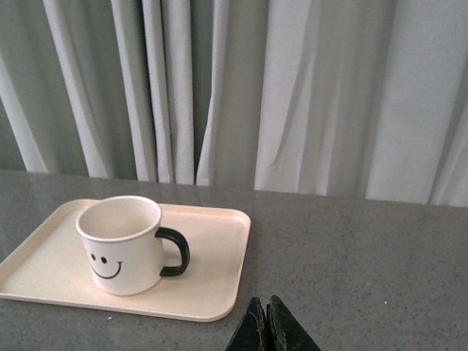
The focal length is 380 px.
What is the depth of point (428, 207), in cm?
62.4
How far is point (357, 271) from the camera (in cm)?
48.2
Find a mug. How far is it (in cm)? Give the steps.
Location: (119, 228)
Endpoints: (118, 196), (149, 288)
Size in pixels = √((149 − 118)² + (288 − 196)²) = 97 px
Real size ≈ 11.8 cm
Depth = focal length × real size ÷ size in pixels = 380 × 11.8 ÷ 97 = 46.2 cm
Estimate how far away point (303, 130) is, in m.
0.57
